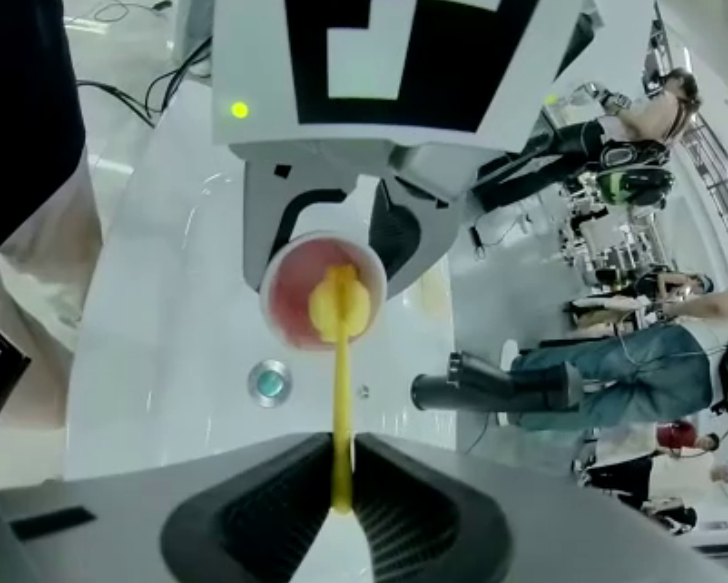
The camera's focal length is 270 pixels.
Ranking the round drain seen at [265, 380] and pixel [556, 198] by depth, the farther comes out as pixel [556, 198].
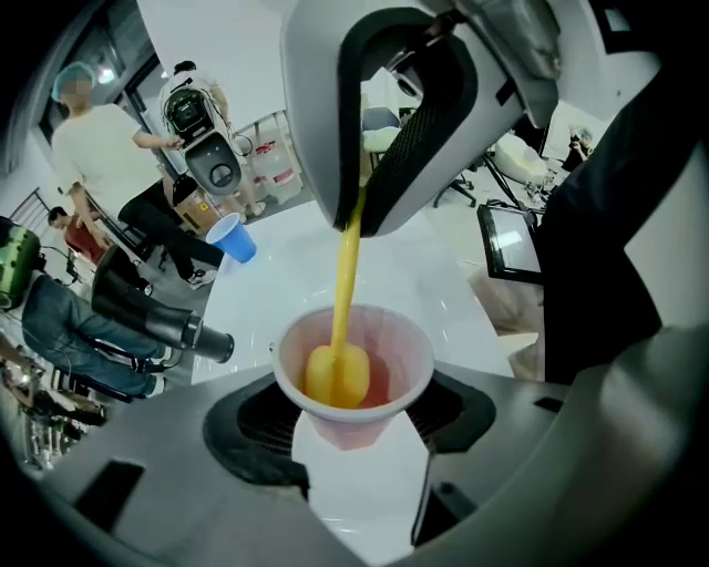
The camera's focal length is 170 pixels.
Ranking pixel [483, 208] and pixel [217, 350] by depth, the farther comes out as pixel [483, 208].
